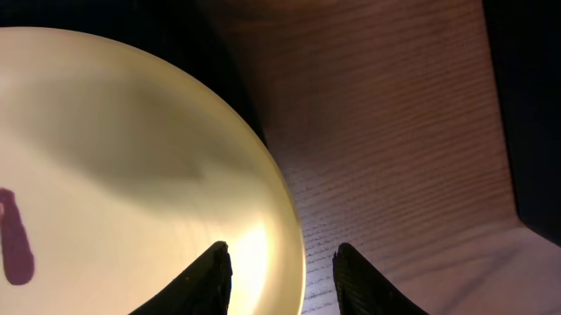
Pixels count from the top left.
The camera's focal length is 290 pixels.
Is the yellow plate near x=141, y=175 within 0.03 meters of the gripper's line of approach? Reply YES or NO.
NO
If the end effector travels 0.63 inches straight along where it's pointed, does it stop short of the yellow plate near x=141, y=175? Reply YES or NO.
YES
